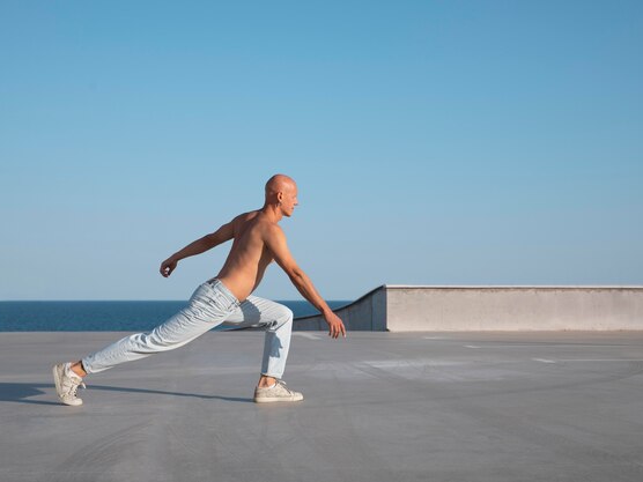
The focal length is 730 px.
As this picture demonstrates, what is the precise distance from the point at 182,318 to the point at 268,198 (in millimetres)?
1046

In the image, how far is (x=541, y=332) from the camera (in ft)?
52.2

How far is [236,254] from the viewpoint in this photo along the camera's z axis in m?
5.12

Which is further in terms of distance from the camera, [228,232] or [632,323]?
[632,323]

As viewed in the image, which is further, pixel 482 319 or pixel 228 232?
pixel 482 319

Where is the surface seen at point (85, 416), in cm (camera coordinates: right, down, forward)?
(-151, 112, 465)

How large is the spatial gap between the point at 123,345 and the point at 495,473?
9.13 feet

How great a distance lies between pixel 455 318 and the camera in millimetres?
16251

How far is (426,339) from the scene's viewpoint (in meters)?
12.9

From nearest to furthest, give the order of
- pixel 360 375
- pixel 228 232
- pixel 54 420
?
pixel 54 420 < pixel 228 232 < pixel 360 375

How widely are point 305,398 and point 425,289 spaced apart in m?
11.0

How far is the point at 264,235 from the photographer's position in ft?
16.4

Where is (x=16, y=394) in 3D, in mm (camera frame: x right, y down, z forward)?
(-2396, 1210, 5715)

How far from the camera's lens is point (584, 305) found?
16.4 m

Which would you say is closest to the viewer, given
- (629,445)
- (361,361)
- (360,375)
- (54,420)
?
(629,445)

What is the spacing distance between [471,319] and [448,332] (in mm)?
866

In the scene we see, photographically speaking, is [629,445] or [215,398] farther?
[215,398]

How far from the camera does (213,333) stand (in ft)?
49.4

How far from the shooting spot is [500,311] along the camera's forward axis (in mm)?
16309

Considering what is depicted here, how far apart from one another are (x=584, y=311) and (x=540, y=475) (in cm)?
1414

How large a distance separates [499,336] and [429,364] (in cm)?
619

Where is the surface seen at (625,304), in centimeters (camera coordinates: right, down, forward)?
(695, 146, 1658)

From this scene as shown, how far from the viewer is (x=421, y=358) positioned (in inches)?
347
